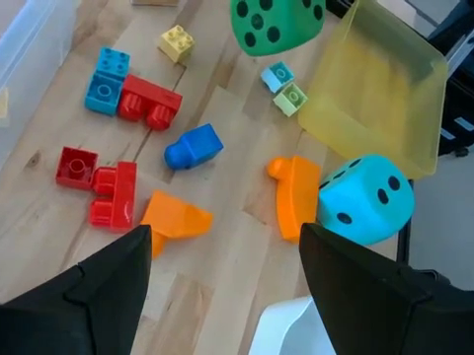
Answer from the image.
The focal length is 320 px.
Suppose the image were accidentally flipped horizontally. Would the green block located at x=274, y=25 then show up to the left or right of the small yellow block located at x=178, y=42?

left

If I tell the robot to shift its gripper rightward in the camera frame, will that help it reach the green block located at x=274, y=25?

yes

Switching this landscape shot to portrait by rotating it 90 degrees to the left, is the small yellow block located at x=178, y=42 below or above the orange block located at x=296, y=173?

below

